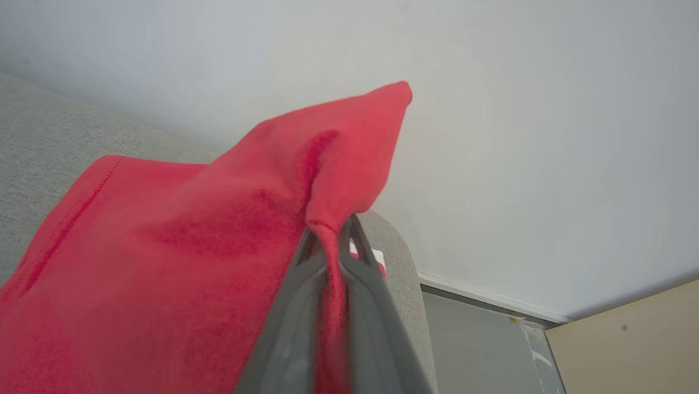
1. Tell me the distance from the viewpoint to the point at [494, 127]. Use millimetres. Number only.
410
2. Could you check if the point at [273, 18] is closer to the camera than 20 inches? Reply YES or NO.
YES
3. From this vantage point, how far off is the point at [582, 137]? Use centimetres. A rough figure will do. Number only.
42
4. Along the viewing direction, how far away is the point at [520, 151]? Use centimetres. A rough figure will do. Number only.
44
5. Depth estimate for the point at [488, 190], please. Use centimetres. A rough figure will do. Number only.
49
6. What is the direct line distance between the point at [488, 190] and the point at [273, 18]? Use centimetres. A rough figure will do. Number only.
39
